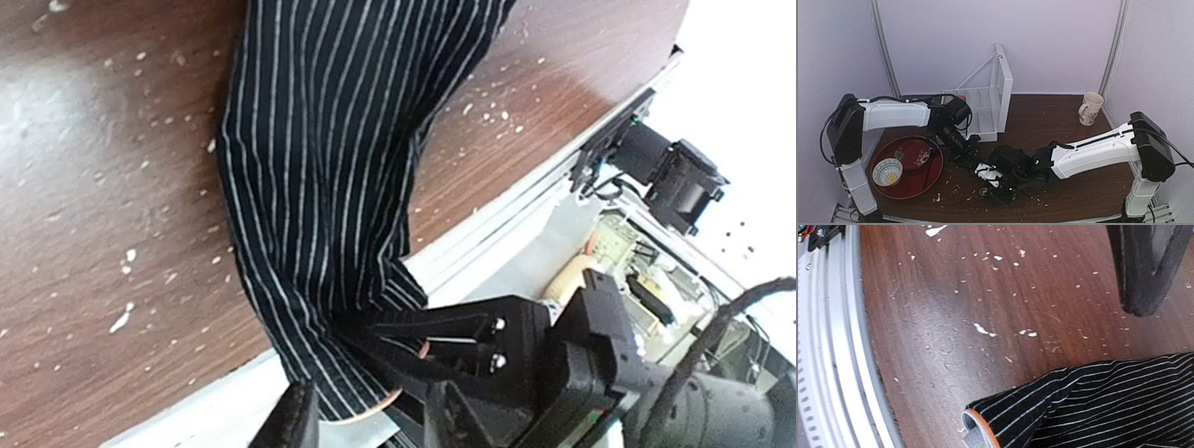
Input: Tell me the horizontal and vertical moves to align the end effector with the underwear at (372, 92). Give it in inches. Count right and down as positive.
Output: -0.1, -1.6
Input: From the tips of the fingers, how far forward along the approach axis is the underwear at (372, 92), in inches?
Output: 3.7
